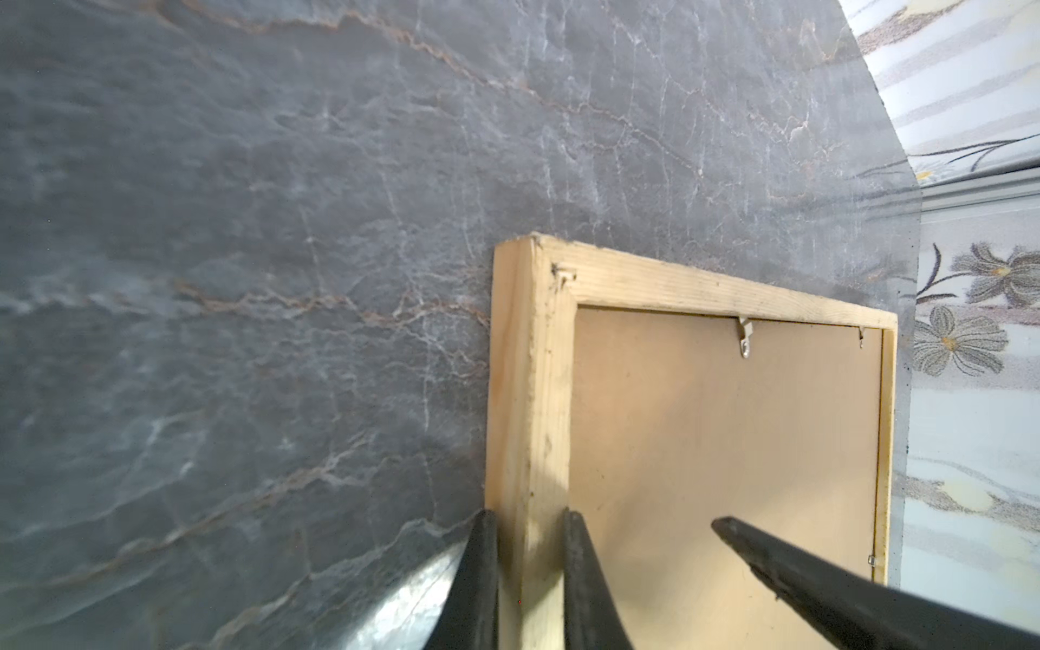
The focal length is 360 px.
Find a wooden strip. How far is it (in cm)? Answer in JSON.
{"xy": [532, 301], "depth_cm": 8.8}
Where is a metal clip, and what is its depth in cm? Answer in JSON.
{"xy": [749, 328], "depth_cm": 17.1}
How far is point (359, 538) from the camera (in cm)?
8.5
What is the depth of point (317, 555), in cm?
8.0
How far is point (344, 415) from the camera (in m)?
0.08
